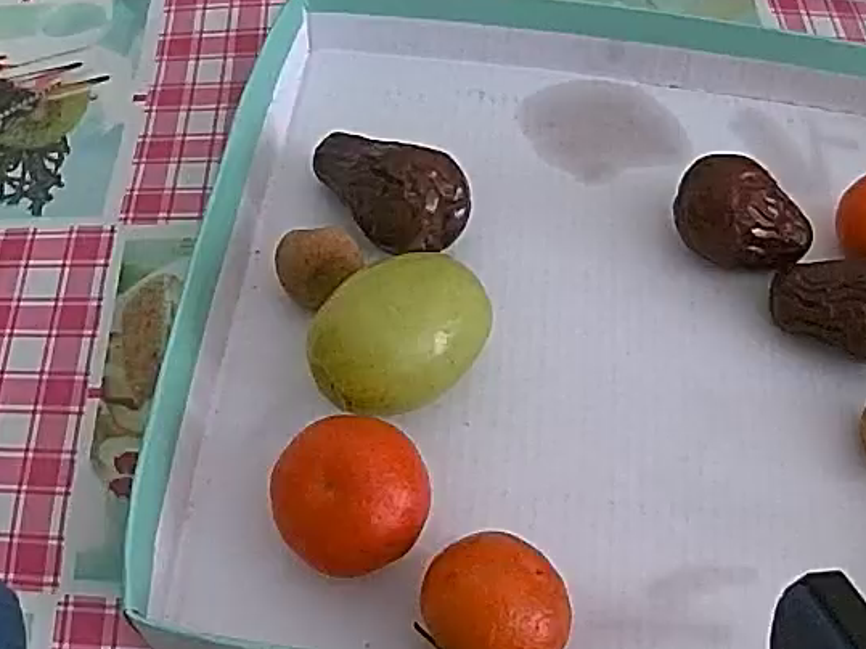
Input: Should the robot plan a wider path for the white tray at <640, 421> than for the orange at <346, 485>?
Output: yes
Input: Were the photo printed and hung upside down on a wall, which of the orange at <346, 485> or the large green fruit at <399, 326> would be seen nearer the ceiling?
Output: the orange
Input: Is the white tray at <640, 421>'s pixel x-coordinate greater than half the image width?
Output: yes
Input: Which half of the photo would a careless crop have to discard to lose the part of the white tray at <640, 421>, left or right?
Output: right
